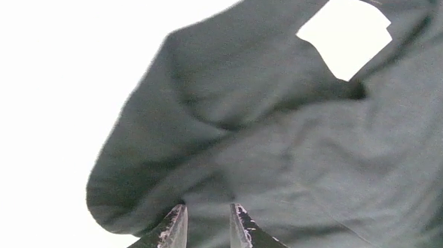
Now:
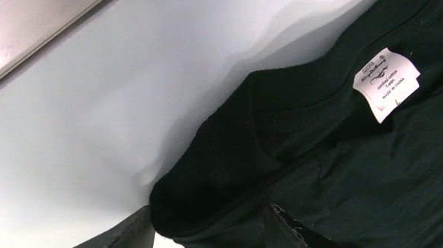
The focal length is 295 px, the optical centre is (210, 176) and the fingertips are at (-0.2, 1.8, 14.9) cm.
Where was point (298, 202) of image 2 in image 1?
[263, 174]
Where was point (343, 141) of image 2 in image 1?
[308, 105]
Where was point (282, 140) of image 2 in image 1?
[219, 103]
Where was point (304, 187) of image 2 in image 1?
[268, 157]
